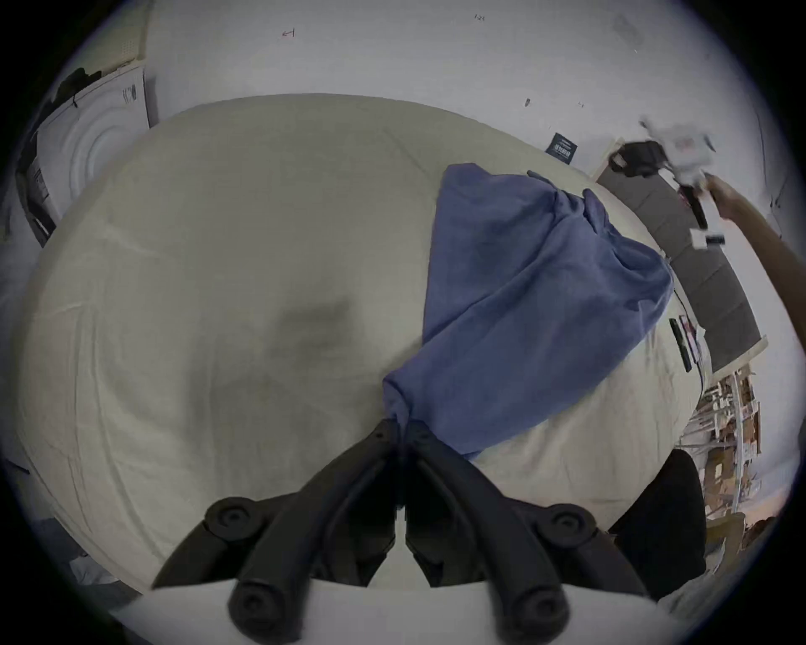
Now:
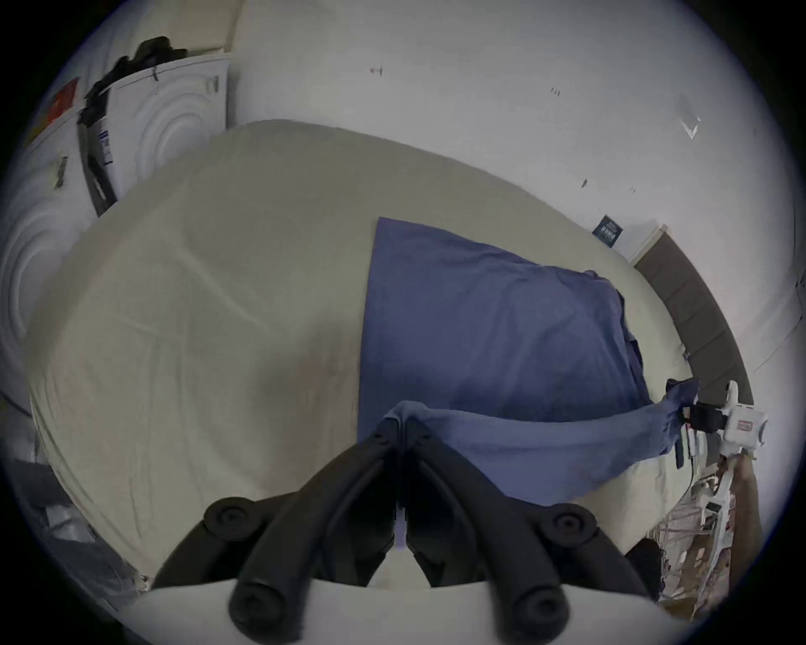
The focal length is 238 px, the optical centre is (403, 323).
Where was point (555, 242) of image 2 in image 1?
[499, 149]
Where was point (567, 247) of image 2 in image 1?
[515, 154]
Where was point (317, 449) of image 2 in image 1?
[200, 357]
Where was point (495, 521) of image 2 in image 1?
on the gripper
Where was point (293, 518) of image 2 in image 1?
on the gripper
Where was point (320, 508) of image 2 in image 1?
on the gripper
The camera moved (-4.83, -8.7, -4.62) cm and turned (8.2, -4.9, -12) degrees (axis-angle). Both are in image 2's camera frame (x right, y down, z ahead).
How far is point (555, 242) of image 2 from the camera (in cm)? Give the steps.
In image 1: (499, 149)
Lens distortion: too large to triangulate
Depth by eye: about 53.6 cm
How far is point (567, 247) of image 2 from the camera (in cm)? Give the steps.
In image 1: (515, 154)
Lens distortion: too large to triangulate
Depth by eye: about 55.7 cm
